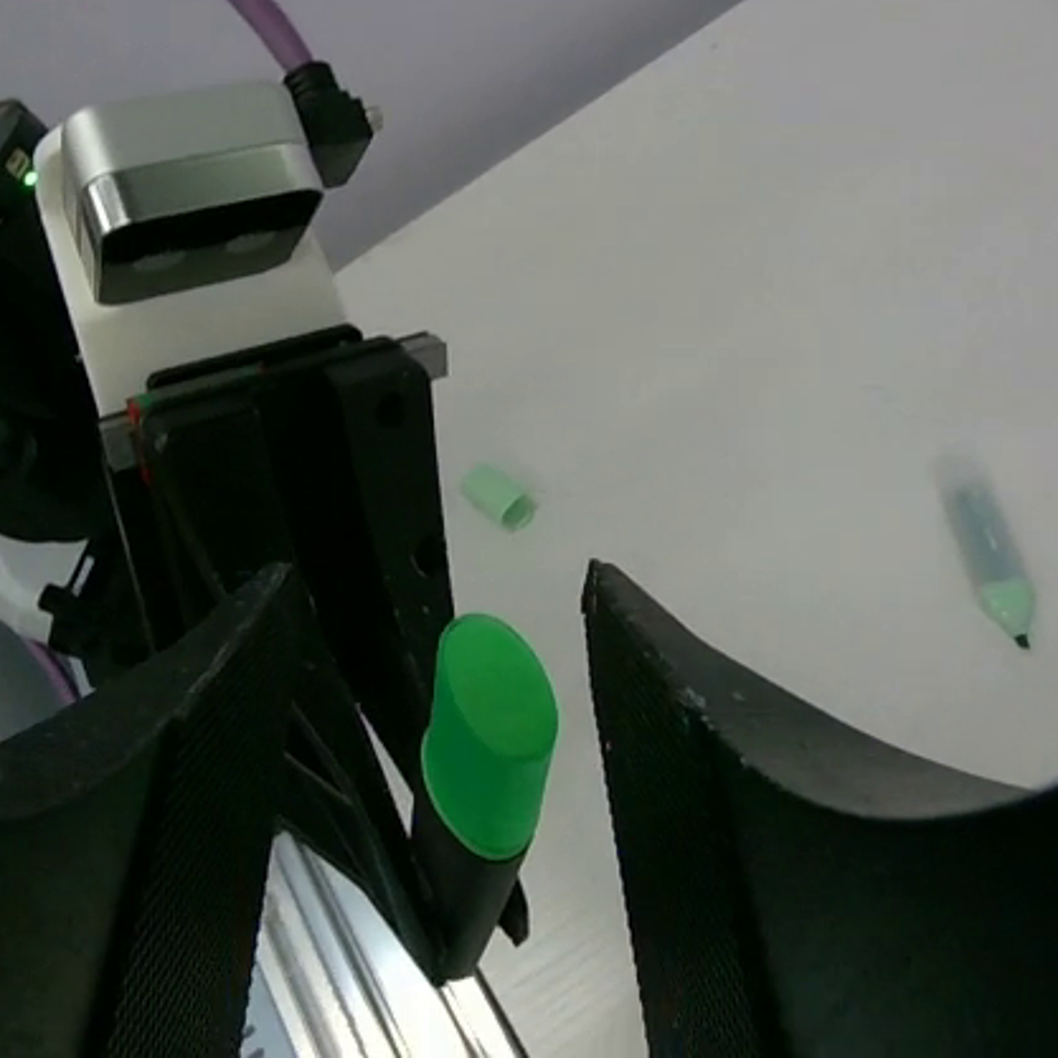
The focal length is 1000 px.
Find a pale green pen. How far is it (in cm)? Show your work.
Pixel: (980, 531)
Endpoints: (959, 484), (1027, 645)
Size in the image = √((1027 − 959)² + (645 − 484)²) = 175 px
Physical size ≈ 8.7 cm
Depth = focal length × physical size ÷ size in the image = 1000 × 8.7 ÷ 175 = 49.7 cm
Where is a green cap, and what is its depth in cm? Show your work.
Pixel: (490, 734)
Endpoints: (430, 727), (552, 748)
Size in the image = √((552 − 430)² + (748 − 727)²) = 124 px
Physical size ≈ 2.0 cm
Depth = focal length × physical size ÷ size in the image = 1000 × 2.0 ÷ 124 = 16.1 cm
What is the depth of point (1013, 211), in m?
0.594
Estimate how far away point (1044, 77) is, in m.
0.649
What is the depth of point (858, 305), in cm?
59.0
